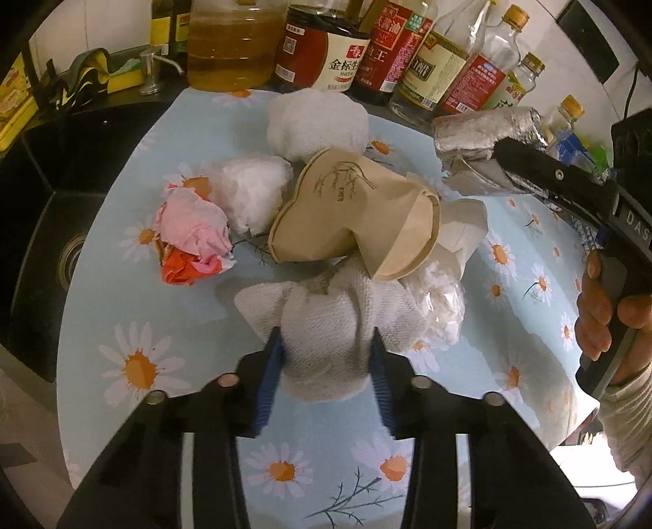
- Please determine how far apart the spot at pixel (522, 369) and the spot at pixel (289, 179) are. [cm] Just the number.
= 27.8
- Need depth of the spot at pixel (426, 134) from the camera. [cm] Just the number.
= 28.8
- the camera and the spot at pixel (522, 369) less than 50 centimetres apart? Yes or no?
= yes
